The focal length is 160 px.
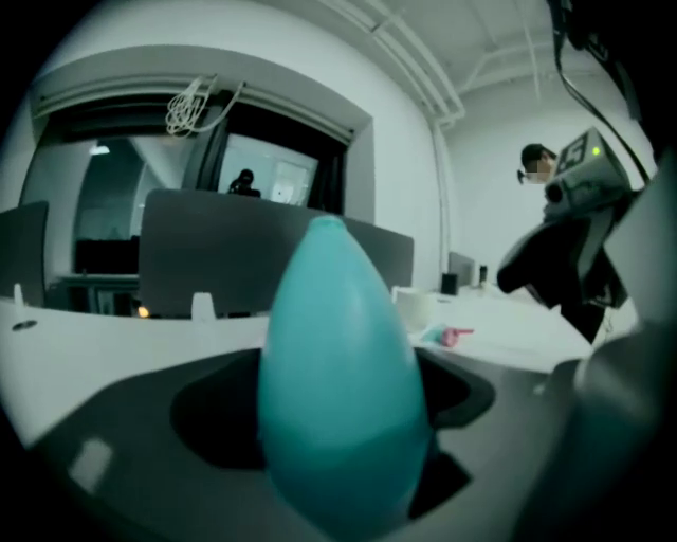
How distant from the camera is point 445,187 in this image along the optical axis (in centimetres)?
133.9

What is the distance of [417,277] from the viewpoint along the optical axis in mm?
1075

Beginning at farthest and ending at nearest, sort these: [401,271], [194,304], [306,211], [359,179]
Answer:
[359,179] > [401,271] > [306,211] > [194,304]

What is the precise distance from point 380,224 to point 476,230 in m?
1.368

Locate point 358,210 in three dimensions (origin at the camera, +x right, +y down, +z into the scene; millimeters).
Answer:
(97, -332, 825)

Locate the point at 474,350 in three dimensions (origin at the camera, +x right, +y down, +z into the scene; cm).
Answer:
(21.4, 12.7, 19.4)

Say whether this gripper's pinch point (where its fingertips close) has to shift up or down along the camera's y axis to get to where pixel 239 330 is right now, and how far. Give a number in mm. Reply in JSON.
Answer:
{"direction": "down", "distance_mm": 50}

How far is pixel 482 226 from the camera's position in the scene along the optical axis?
1.282 meters

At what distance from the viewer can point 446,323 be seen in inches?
12.87

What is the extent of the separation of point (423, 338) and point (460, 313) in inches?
10.42

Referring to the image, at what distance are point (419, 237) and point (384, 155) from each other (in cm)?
60.1

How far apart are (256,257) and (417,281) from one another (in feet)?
3.504

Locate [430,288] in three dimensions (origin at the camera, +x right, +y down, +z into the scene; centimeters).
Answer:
(78.1, 14.7, 127.6)

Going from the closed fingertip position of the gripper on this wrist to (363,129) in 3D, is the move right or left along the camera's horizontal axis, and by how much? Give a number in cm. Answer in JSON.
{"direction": "right", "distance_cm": 13.3}

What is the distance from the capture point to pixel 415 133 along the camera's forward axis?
1.070 m

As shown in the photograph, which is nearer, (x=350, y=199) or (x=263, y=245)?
(x=263, y=245)

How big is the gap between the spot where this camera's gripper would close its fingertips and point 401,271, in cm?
50.6

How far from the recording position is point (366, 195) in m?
0.774

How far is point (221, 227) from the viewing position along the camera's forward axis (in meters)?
0.252

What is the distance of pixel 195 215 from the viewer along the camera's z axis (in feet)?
0.728

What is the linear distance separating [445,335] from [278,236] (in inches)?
14.18

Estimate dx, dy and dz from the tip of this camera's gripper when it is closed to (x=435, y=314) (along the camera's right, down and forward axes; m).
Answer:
(0.259, 0.068, 0.291)

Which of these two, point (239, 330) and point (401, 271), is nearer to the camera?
point (239, 330)

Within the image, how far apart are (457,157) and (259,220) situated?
2.278m

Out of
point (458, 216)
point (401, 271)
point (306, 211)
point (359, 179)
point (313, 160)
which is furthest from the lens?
point (458, 216)

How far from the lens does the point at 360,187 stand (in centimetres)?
81.2

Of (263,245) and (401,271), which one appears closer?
(263,245)
